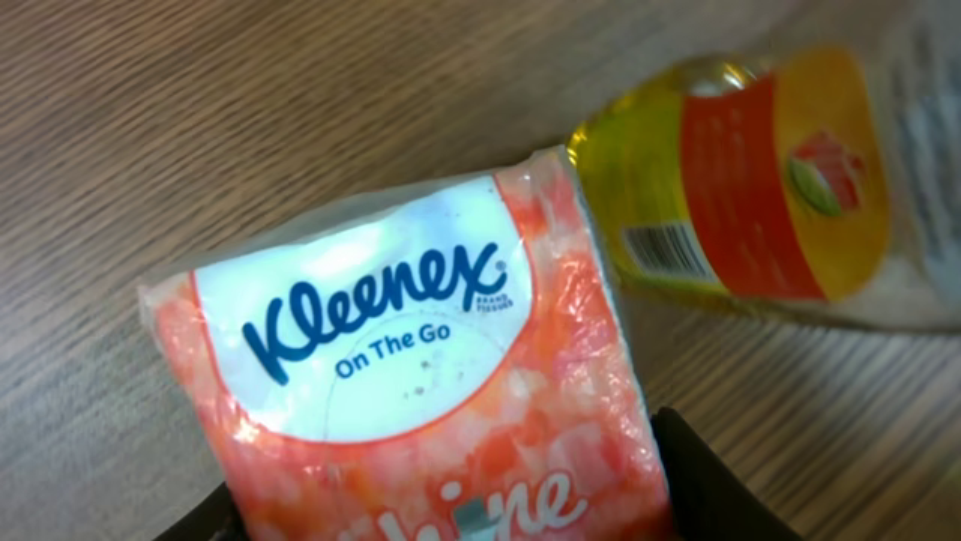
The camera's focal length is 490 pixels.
Is the gripper's horizontal pixel coordinate smaller or larger than the barcode's, when x is measured from the left edge of the camera image?
1) smaller 2) larger
=> 1
To make space for a caption beside the package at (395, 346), away from the bottle at (769, 166), should the image be padded on the right or left edge?
1) right 2) left
=> 2
If the package tows the bottle at (769, 166) behind it, which way is the pair heading in the image, left or right?
1) right 2) left
=> 2
Would a stick that only spans the distance from the camera to the bottle at (769, 166) be long enough to touch the package from the camera?
1) yes 2) no
=> 1
Would the barcode be on the right or left hand side of a person facing the camera head-on?
1) right 2) left
=> 2
